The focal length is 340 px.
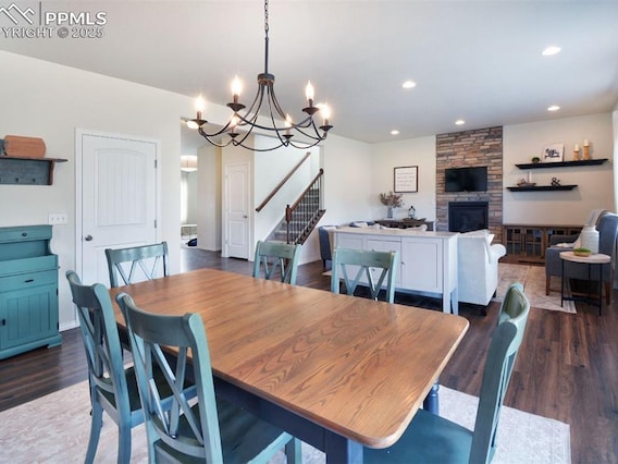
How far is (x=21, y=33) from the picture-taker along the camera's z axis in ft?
9.53

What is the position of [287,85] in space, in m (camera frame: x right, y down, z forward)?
(-0.25, -1.78, 4.17)

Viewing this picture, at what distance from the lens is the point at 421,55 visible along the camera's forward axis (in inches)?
131

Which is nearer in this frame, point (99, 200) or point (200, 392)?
point (200, 392)

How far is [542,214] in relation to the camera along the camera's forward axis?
6.63m

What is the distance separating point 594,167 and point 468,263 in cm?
439

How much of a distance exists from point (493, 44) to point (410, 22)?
0.99m

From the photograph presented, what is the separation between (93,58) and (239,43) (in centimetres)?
150

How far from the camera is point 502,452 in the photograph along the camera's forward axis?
5.67 ft

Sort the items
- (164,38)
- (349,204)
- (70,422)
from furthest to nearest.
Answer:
(349,204) > (164,38) > (70,422)

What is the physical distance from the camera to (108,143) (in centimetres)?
386

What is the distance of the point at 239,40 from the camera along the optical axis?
3.03m

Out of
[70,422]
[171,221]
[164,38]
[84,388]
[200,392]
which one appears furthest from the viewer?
[171,221]

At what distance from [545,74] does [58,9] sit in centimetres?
484

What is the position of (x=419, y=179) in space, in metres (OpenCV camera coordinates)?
(2.65, -1.26, 8.13)

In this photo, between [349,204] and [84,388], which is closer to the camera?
[84,388]

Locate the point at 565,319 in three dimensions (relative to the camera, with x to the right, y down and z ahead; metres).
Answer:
(2.75, 0.94, 3.60)

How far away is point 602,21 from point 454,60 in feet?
3.87

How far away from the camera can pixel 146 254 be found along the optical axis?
100 inches

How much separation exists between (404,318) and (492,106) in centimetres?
513

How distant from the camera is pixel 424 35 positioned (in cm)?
294

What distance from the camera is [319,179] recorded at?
286 inches
